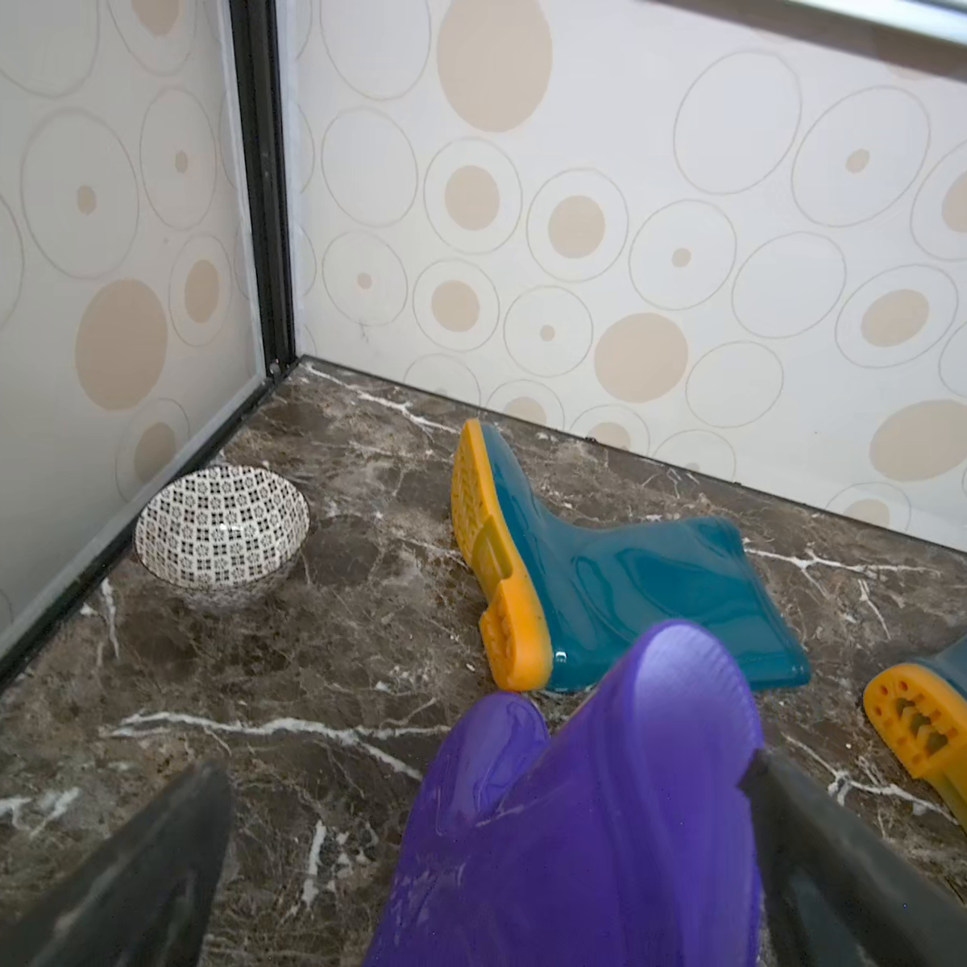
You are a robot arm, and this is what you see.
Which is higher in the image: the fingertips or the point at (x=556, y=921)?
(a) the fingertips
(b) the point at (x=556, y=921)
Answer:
a
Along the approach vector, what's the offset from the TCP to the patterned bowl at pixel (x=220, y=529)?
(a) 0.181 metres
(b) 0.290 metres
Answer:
b
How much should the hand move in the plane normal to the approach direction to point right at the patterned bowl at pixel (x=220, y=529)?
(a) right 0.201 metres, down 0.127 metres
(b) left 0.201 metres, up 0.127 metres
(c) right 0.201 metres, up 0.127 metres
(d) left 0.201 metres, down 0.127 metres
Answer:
d
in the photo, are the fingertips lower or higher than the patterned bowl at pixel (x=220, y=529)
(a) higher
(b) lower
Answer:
b
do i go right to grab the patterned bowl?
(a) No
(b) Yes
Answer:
a
